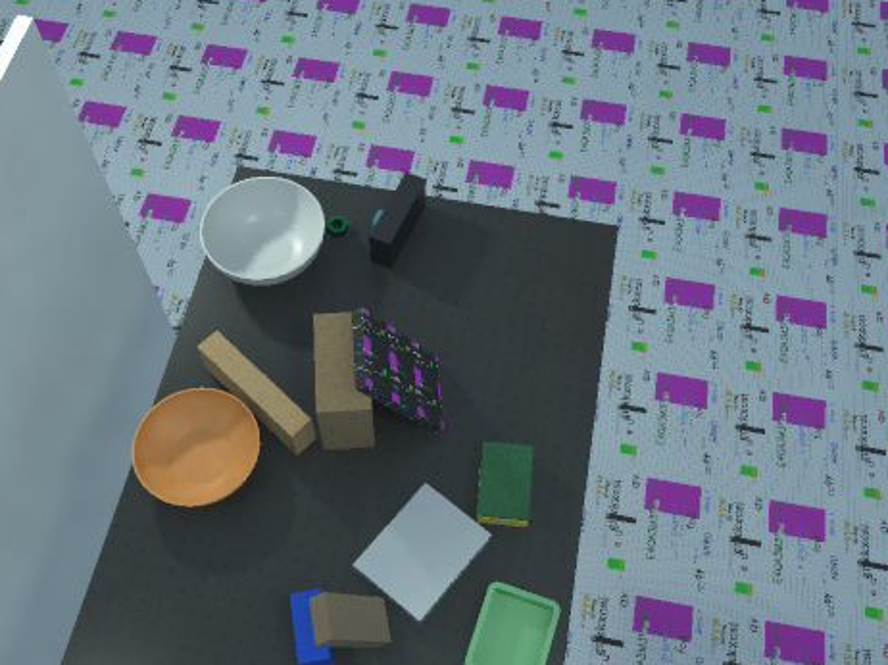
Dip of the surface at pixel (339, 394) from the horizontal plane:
0 degrees
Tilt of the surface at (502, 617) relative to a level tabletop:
0 degrees
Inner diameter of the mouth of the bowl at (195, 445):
14.5 centimetres
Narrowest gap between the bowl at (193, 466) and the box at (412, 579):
15.8 centimetres
